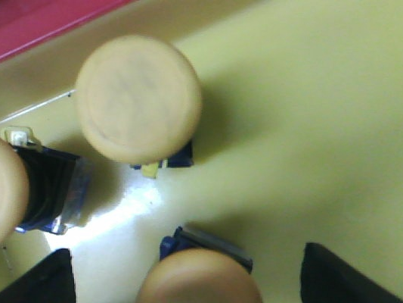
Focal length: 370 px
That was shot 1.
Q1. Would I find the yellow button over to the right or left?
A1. left

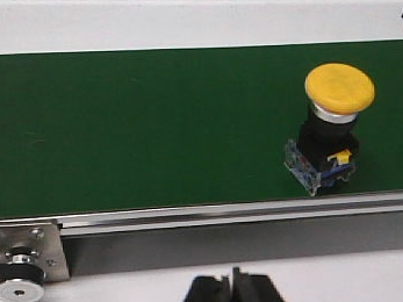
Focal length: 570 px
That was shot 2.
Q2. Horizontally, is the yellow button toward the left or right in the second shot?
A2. right

